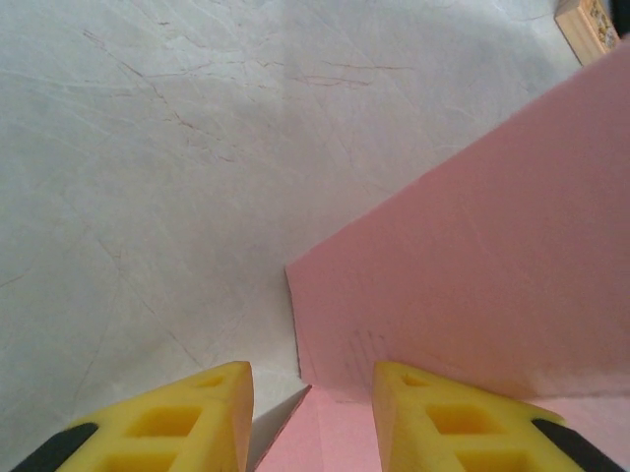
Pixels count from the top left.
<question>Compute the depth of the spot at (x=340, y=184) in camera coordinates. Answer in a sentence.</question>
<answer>The range from the camera to the spot at (x=340, y=184) is 5.6 in.</answer>
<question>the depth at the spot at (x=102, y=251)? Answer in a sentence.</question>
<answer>Along the camera's viewing axis, the spot at (x=102, y=251) is 3.9 in out.</answer>
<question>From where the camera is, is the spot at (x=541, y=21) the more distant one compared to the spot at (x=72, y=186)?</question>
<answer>Yes.</answer>
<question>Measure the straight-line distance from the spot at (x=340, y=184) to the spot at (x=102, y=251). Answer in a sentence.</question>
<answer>distance from the spot at (x=340, y=184) to the spot at (x=102, y=251) is roughly 3.2 in</answer>
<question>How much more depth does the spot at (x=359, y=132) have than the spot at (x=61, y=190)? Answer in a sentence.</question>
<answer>Taking the spot at (x=61, y=190) as the reference, the spot at (x=359, y=132) is farther away by 2.1 in.</answer>
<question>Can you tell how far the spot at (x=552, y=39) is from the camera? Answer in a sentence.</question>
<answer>Measured from the camera, the spot at (x=552, y=39) is 9.4 in away.</answer>
